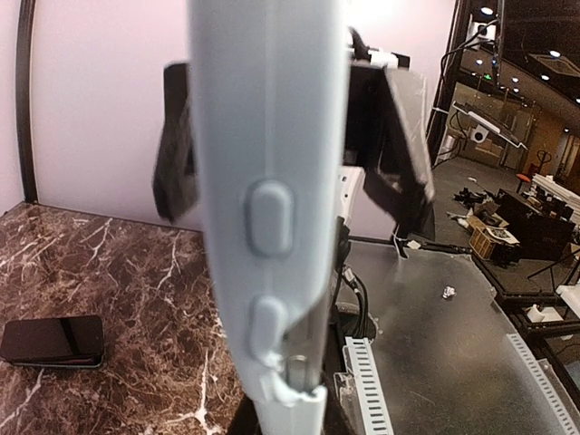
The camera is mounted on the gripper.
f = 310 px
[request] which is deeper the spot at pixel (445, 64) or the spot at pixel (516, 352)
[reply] The spot at pixel (445, 64).
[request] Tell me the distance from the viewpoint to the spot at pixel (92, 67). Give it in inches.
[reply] 22.3 in.
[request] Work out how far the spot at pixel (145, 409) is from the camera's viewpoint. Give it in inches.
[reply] 11.6 in.
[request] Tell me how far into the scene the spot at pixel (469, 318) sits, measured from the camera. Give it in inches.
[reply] 21.1 in.
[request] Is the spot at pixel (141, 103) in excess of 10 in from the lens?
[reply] Yes.
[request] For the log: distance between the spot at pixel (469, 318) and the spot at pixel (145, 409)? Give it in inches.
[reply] 23.5 in.
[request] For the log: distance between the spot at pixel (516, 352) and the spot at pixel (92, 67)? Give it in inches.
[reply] 42.9 in.
